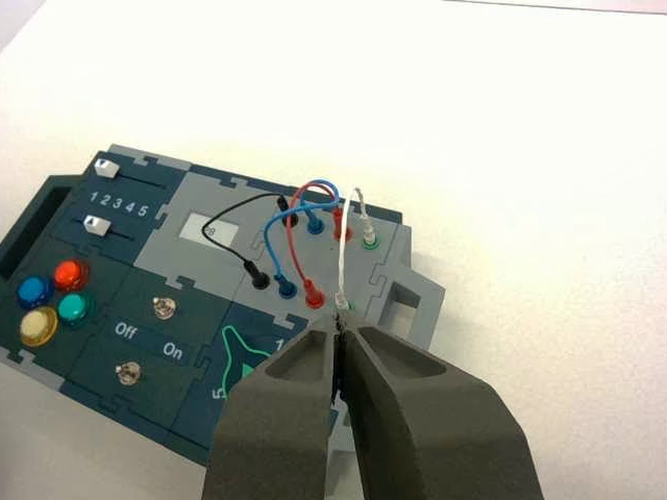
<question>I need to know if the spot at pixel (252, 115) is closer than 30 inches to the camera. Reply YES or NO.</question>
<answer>YES</answer>
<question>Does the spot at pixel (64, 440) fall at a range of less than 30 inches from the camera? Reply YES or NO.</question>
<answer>YES</answer>
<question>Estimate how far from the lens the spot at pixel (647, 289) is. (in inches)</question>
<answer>14.9 inches</answer>
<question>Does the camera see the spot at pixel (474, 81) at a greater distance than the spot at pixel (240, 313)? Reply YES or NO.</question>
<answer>YES</answer>
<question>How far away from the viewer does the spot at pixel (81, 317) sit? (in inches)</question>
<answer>13.6 inches</answer>
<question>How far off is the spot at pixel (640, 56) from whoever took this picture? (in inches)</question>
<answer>19.2 inches</answer>
